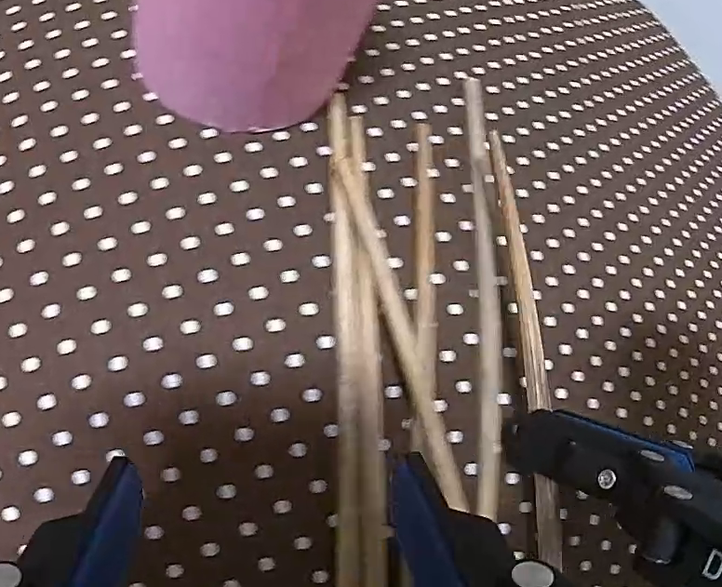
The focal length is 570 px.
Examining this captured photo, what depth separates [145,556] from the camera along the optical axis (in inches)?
5.33

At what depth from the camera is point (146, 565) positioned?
135 millimetres

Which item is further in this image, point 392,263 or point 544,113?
point 544,113

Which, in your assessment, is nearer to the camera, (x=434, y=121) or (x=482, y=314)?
(x=482, y=314)

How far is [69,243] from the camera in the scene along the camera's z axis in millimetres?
157

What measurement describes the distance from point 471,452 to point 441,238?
0.245 feet

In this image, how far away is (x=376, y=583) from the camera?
5.90 inches

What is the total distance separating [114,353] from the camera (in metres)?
0.151

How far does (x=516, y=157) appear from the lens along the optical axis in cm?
23.3

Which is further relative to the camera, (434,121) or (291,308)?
(434,121)

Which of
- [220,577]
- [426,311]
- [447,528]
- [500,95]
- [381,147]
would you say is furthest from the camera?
[500,95]

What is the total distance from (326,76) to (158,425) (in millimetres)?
124

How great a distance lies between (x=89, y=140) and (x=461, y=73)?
0.160 m

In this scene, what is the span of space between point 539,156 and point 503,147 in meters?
0.021

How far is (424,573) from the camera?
0.303 ft

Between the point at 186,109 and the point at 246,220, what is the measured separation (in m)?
0.045

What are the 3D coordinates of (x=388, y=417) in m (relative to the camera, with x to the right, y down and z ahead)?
(0.009, 0.037, 0.173)

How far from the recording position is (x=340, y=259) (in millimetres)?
182

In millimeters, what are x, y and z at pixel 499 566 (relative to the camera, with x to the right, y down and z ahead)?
(24, 43, 83)

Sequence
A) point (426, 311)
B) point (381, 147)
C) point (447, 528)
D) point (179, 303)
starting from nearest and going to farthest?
1. point (447, 528)
2. point (179, 303)
3. point (426, 311)
4. point (381, 147)

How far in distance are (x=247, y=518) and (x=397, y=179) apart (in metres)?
0.127

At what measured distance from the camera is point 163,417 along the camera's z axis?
0.493 feet

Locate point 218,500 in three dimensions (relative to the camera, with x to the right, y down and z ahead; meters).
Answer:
(-0.038, 0.057, 0.148)
